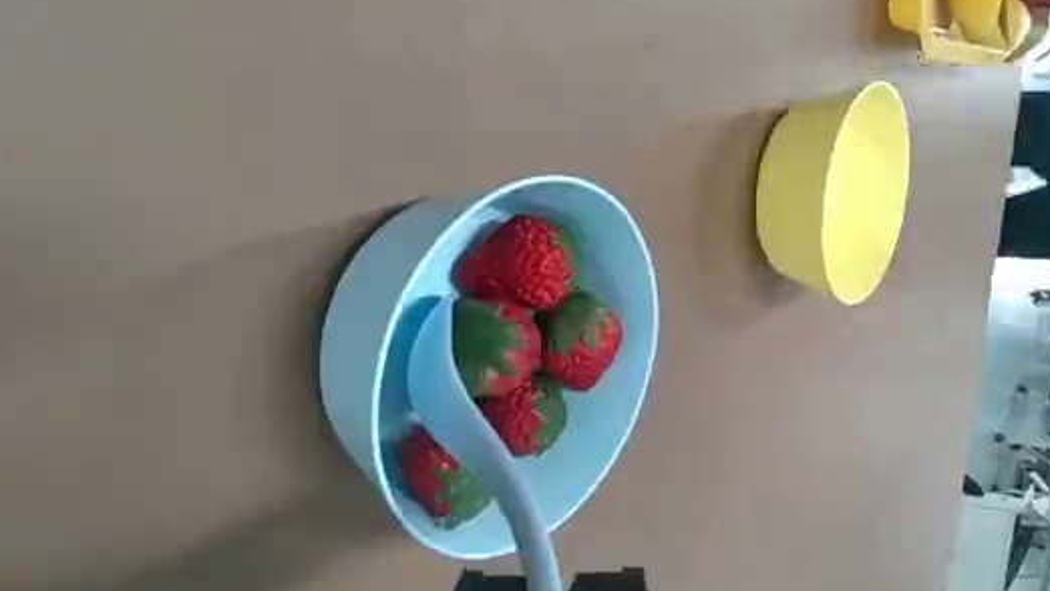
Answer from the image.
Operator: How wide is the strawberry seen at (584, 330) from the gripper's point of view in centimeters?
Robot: 2.8 centimetres
